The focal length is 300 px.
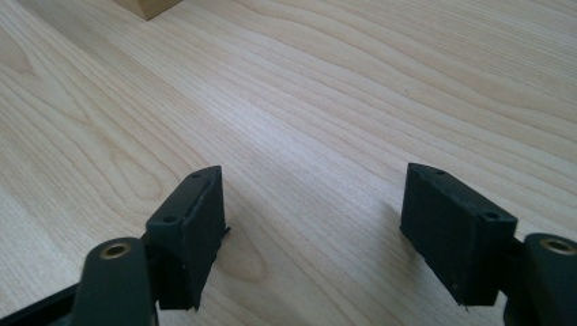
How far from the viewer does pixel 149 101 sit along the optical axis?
0.447ft

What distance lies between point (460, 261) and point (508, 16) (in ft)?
0.55

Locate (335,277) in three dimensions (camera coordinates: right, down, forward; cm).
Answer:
(1.6, 3.8, 9.7)

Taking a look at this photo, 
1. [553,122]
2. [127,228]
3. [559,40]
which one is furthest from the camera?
[559,40]

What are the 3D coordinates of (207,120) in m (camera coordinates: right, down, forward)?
(-0.035, -0.019, 0.130)

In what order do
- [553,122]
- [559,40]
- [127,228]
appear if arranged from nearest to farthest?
[127,228]
[553,122]
[559,40]

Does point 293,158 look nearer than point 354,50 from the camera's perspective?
Yes

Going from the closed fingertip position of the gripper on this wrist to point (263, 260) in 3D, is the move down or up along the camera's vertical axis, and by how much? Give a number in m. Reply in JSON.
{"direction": "down", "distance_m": 0.026}

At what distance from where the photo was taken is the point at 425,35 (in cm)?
15.8

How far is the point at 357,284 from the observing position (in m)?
0.10

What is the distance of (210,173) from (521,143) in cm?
12.6

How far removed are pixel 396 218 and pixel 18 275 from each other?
131mm

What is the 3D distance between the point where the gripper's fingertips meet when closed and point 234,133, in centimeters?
3.9

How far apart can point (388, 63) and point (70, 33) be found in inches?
6.82

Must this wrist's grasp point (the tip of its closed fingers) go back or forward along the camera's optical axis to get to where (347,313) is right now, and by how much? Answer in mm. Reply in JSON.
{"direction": "back", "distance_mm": 21}

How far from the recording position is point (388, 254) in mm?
100

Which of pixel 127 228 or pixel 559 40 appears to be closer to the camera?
pixel 127 228

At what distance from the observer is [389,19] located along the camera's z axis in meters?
0.17

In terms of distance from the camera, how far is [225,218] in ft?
0.35

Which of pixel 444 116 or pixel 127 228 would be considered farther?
pixel 444 116

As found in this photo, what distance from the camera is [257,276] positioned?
9.7 centimetres

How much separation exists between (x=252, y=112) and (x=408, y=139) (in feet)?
0.22

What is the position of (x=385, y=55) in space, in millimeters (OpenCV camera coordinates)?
(50, -55, 151)

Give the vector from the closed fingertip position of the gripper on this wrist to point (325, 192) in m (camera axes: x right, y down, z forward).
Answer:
(0.006, 0.005, 0.000)

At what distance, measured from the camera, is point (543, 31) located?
159 mm

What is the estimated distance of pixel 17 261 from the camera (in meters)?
0.10

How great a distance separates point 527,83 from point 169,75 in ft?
0.56
